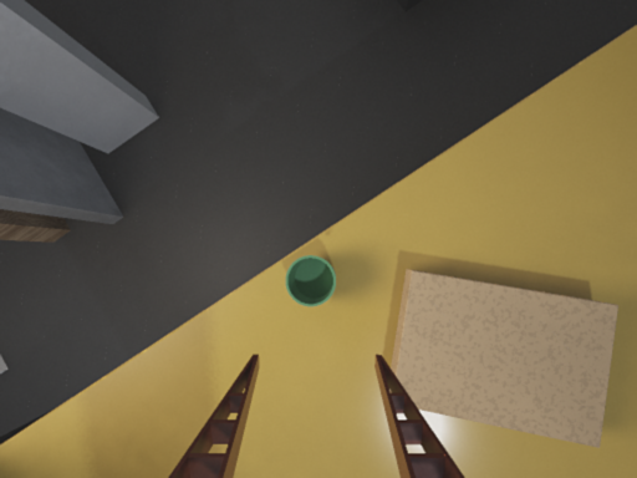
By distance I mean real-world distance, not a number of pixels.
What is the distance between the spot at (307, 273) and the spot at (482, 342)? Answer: 149 millimetres
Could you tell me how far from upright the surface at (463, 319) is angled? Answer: 90 deg
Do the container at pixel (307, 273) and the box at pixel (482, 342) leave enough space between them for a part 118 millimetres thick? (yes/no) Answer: no
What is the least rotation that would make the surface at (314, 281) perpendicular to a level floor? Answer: 90 deg
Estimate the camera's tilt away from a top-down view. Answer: 6 deg
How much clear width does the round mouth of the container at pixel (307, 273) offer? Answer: 37 millimetres
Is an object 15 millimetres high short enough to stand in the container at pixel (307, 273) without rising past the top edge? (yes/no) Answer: yes
